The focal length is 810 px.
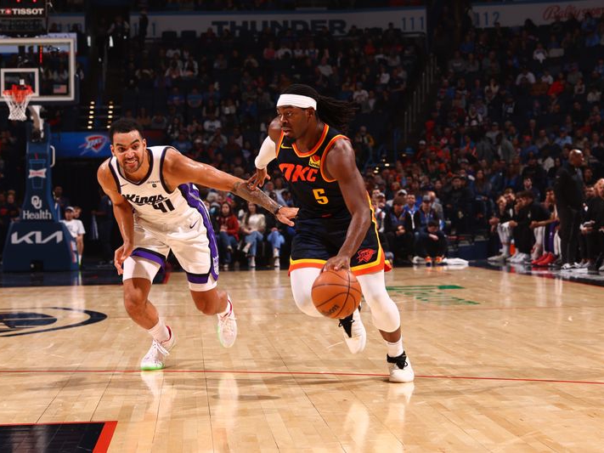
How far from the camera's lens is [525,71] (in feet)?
75.3

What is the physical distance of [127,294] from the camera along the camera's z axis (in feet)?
18.4

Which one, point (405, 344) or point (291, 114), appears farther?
point (405, 344)

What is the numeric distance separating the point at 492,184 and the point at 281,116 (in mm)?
13696

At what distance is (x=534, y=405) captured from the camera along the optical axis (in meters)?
4.41

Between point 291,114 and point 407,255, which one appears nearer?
point 291,114

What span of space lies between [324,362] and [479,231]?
1265cm

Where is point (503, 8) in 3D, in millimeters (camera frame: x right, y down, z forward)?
(6426, -6942, 25727)

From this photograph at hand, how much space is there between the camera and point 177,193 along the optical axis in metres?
5.65

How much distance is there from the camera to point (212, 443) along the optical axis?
12.4 ft

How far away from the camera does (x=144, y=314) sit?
568 centimetres

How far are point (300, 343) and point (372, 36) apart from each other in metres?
20.0

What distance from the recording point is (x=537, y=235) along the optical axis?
15312mm

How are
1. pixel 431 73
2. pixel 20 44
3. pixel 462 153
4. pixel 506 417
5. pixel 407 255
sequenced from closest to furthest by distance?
pixel 506 417 < pixel 20 44 < pixel 407 255 < pixel 462 153 < pixel 431 73

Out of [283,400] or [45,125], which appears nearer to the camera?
[283,400]

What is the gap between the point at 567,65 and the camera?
2288 cm

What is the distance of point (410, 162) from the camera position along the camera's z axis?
20988mm

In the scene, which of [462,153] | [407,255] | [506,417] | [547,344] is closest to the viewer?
[506,417]

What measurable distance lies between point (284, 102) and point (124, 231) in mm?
1557

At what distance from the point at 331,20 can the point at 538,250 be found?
44.8ft

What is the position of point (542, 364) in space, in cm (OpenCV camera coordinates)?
(169, 97, 566)

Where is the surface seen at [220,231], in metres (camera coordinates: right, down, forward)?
(-1.60, 0.10, 15.93)

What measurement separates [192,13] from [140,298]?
21.9 meters
